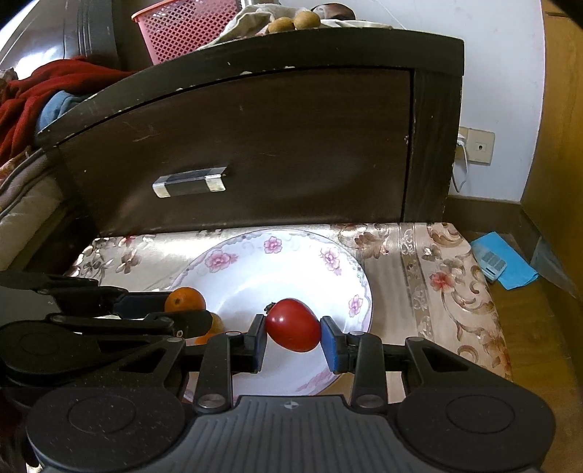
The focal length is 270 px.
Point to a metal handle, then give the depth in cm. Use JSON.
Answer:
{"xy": [190, 181], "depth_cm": 26.3}

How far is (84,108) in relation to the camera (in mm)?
216

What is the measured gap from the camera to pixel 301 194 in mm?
276

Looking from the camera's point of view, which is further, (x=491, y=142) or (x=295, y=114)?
(x=491, y=142)

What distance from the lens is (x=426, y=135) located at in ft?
0.682

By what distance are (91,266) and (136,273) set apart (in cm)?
11.1

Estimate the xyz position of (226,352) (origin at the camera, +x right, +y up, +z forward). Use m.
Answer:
(-0.022, -0.032, 0.083)

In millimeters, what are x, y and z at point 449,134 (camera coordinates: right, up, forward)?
(144, 113, 201)

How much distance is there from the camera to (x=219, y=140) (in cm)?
24.6

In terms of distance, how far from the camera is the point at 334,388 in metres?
0.184

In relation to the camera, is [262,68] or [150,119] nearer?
[262,68]

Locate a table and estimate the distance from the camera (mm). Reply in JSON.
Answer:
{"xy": [437, 276], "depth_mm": 237}

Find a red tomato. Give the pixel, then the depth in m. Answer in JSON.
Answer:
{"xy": [293, 324], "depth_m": 0.137}

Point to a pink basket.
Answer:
(182, 28)

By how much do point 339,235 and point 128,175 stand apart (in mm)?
270

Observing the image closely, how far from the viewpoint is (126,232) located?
35.5cm

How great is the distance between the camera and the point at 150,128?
0.239 m

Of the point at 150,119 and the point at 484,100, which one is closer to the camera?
the point at 150,119

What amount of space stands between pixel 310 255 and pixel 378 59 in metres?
0.191

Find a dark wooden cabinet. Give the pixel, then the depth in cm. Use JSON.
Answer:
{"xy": [273, 145], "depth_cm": 24.3}

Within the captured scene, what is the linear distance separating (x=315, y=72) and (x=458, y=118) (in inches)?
5.30

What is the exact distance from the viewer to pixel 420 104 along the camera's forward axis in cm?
18.9
